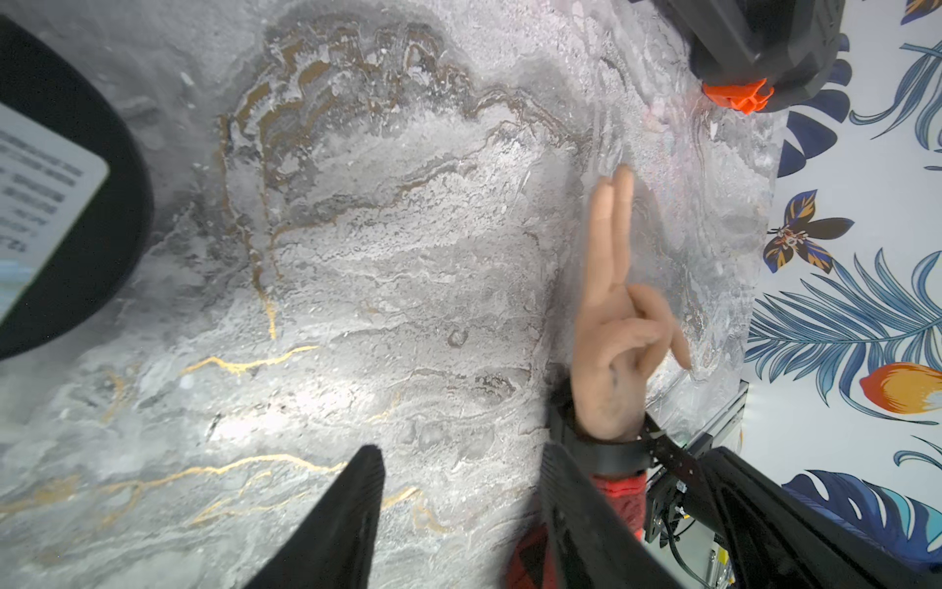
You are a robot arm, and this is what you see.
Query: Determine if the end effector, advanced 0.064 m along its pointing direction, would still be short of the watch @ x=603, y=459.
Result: Yes
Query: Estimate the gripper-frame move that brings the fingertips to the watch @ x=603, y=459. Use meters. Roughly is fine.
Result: Right 0.10 m / down 0.12 m / forward 0.09 m
